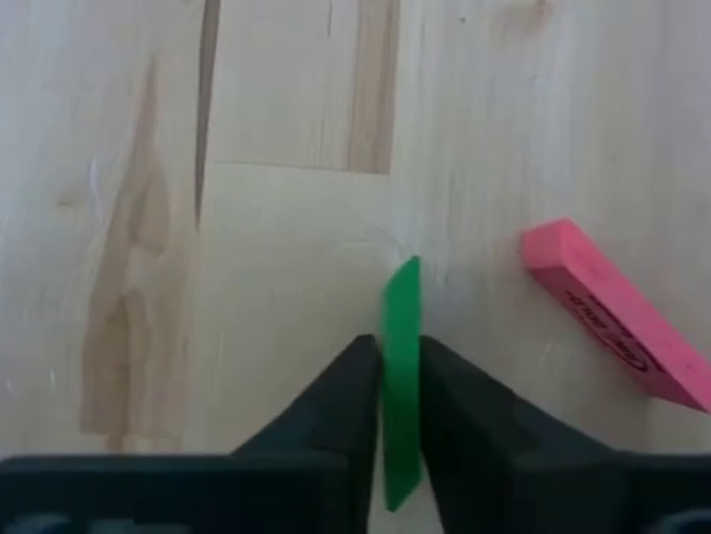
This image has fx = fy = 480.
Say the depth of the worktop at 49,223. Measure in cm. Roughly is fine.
approximately 11 centimetres
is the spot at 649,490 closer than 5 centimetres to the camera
yep
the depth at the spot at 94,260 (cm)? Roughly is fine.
approximately 11 centimetres
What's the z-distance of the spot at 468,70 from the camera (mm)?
approximately 116 millimetres
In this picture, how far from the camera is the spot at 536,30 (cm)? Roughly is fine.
approximately 12 centimetres
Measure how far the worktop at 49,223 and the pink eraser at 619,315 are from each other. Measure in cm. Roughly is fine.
approximately 13 centimetres
